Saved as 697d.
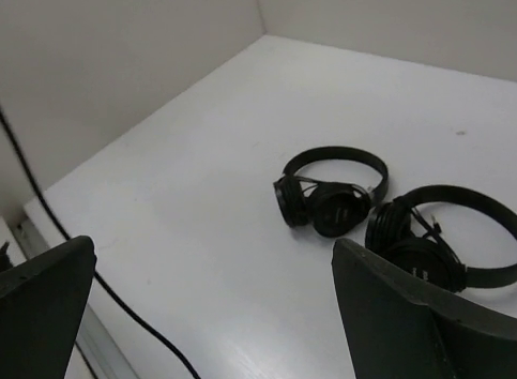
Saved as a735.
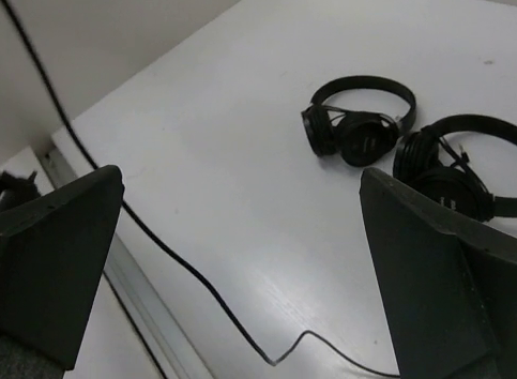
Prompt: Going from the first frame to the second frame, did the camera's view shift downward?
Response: Yes.

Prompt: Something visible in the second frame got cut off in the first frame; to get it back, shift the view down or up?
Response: Down.

